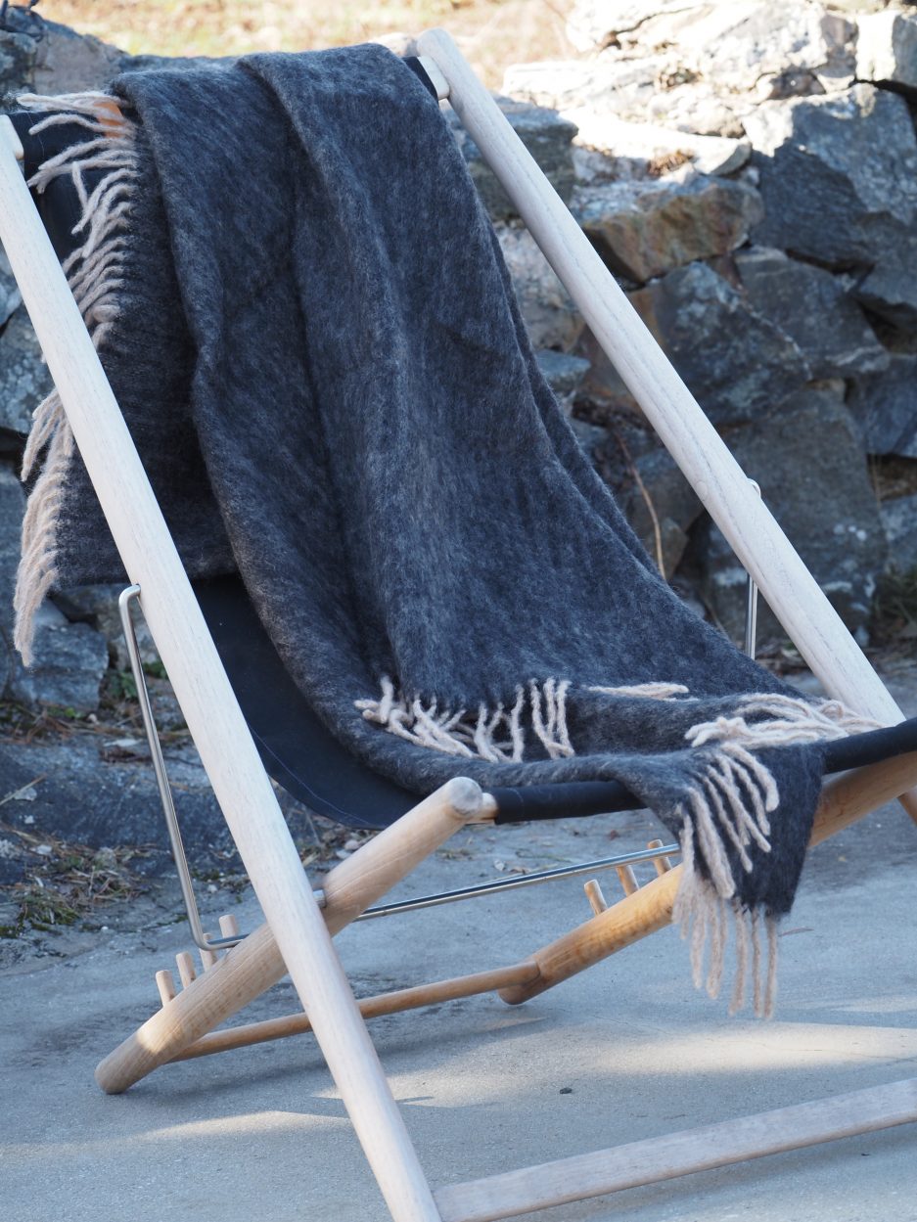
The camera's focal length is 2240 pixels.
Does the wooden support bar at pixel column 264, row 950 surpass 0.21 feet in width? Yes or no?
No.
